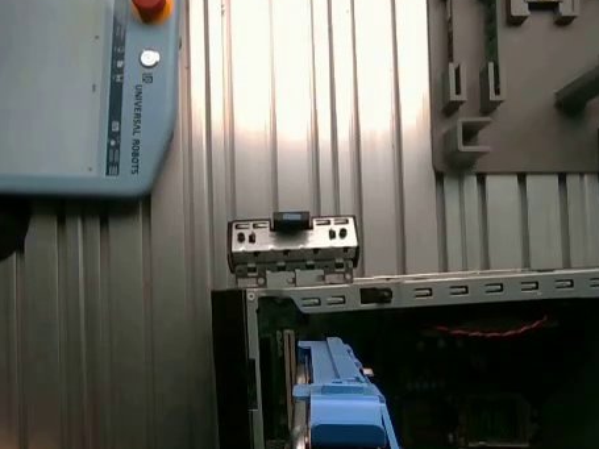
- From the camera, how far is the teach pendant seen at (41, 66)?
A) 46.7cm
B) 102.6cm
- A) 46.7cm
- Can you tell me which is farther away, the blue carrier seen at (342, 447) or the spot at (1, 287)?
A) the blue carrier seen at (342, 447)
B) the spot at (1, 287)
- B) the spot at (1, 287)
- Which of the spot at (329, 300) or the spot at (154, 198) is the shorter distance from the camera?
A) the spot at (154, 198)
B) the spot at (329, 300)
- B) the spot at (329, 300)
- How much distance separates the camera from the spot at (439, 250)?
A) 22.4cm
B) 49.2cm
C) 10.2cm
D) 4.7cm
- B) 49.2cm
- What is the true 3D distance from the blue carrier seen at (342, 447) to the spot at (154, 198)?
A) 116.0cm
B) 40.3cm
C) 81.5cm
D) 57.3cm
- B) 40.3cm
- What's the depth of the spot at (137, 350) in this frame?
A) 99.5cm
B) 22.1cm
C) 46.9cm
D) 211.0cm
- C) 46.9cm
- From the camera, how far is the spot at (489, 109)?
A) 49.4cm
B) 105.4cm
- A) 49.4cm
